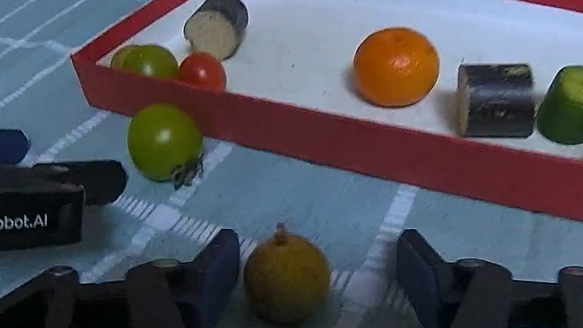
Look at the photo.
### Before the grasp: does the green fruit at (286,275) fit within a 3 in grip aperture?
yes

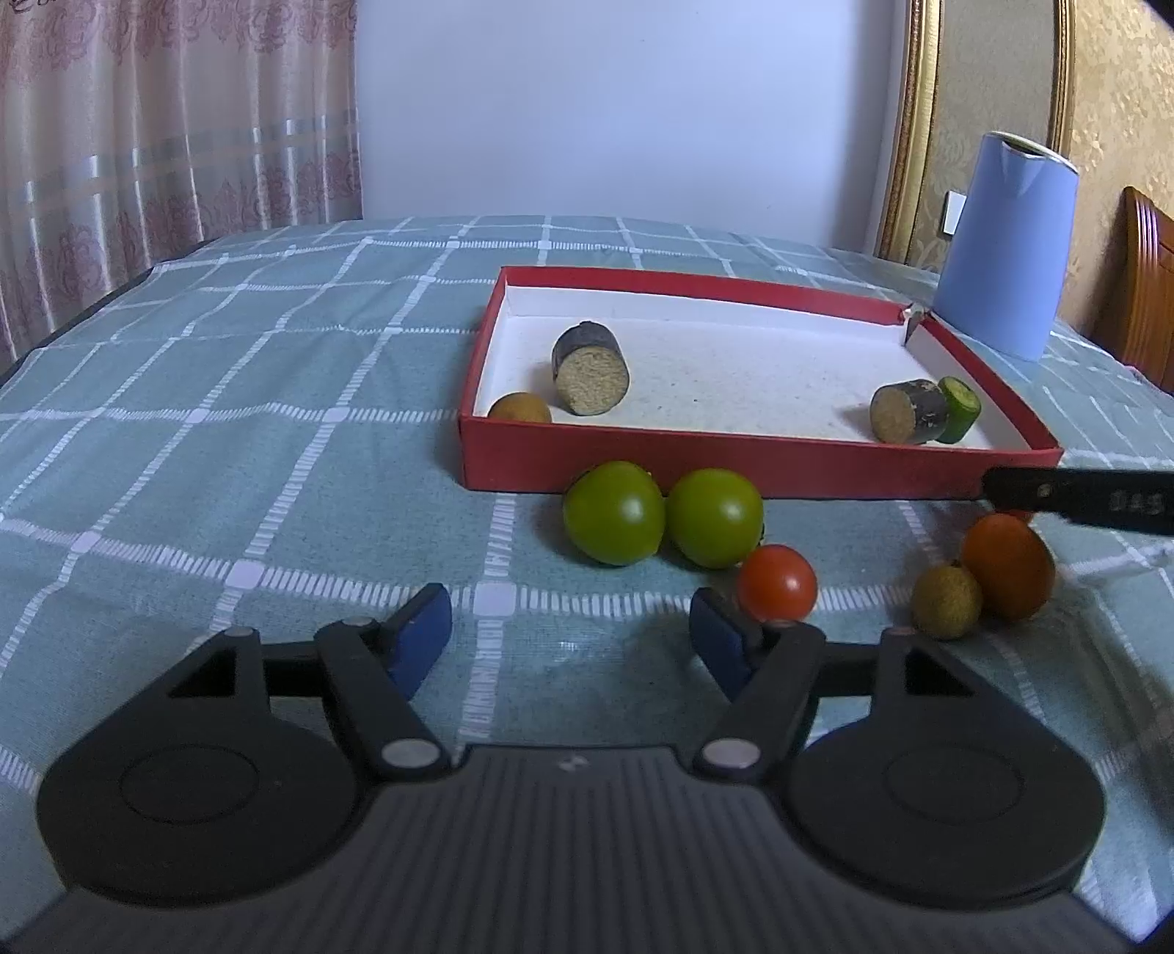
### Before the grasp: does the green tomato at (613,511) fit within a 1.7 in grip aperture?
yes

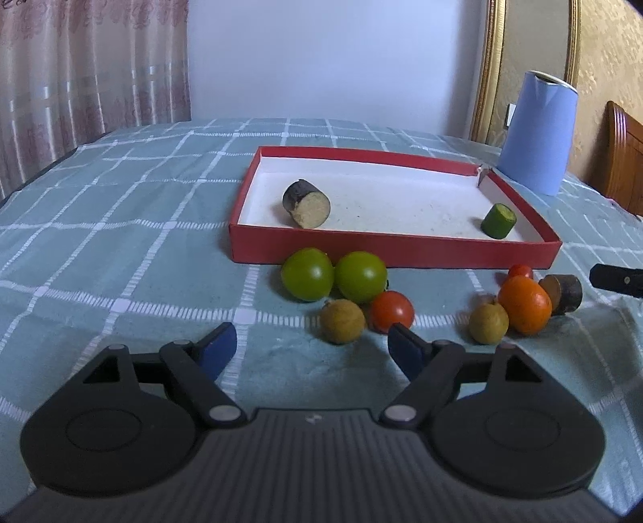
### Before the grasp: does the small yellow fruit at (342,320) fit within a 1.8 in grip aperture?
yes

